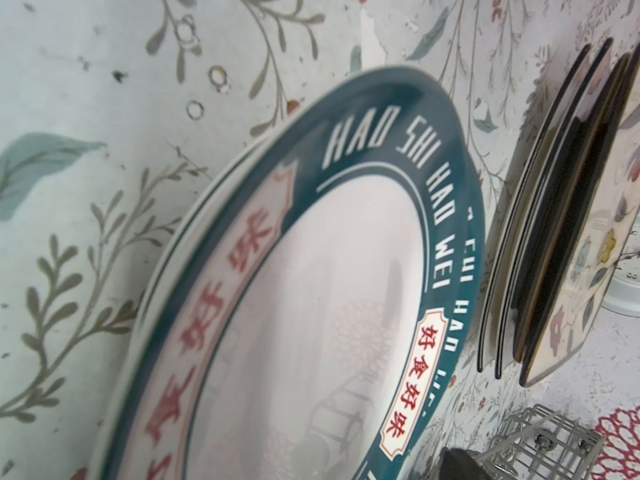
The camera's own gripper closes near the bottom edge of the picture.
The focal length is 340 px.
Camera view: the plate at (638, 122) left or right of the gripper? right
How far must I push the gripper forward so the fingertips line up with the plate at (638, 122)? 206 mm
